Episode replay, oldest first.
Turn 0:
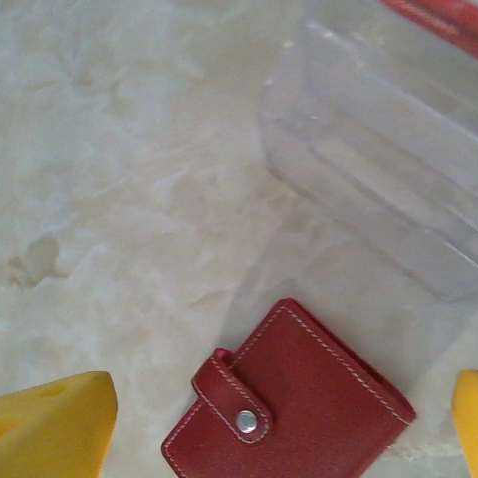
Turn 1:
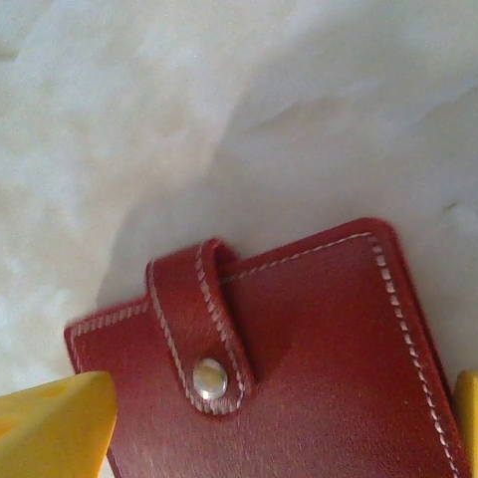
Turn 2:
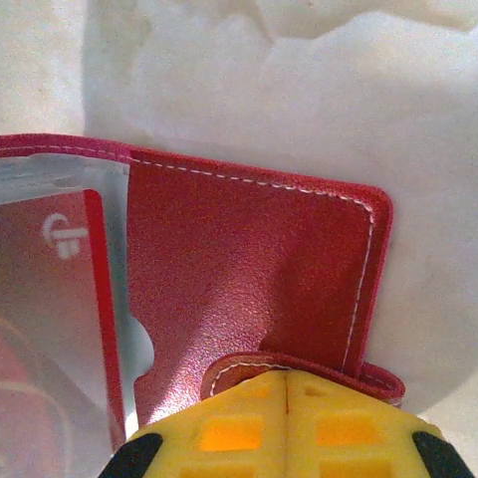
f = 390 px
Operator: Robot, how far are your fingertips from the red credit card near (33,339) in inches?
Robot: roughly 2.2 in
